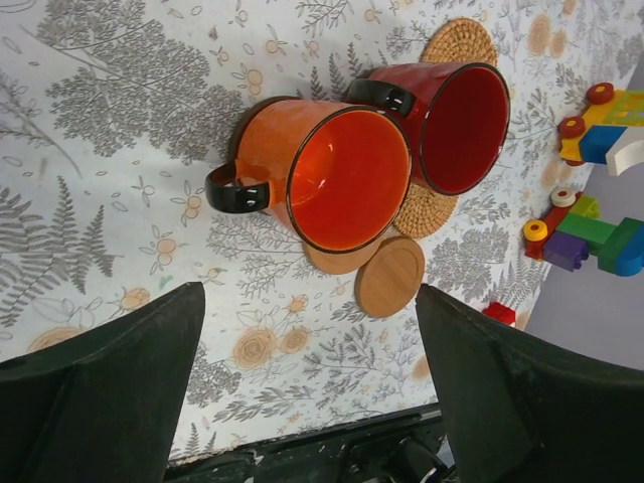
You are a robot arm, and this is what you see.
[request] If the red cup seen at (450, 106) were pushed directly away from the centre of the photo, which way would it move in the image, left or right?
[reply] right
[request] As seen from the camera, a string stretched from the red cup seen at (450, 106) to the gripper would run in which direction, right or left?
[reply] left
